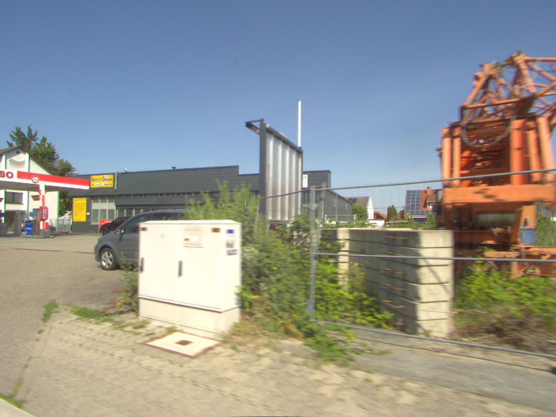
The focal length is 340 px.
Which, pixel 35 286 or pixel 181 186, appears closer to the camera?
pixel 35 286

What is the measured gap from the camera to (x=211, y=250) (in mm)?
4279

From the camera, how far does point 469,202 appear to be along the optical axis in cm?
461

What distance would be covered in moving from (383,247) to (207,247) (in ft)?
9.54

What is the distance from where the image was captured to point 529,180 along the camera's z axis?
14.5 ft

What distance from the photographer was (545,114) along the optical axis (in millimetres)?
5900

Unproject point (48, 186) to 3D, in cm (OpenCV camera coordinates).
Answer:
(-2148, -202, 3122)

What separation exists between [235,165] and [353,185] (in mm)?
26601

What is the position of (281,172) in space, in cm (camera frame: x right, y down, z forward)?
(11, -113, 1131)

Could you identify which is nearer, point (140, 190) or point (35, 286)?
point (35, 286)

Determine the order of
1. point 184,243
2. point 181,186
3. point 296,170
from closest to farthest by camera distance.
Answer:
point 184,243, point 296,170, point 181,186

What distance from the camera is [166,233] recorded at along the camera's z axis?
186 inches

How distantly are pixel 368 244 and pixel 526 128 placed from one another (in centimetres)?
305

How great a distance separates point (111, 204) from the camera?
35465mm

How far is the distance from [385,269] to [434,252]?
1.00m

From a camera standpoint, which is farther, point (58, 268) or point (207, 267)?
point (58, 268)

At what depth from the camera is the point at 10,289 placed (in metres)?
6.80

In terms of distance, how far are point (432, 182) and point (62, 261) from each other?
1130cm

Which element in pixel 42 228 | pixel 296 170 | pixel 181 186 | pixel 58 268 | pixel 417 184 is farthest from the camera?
pixel 181 186

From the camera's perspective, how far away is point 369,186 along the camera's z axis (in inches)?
176

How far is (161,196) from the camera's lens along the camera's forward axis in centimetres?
3068

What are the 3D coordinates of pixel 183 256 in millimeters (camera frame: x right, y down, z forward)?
(-1266, 616, 4521)

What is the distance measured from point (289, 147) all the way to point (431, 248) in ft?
26.4
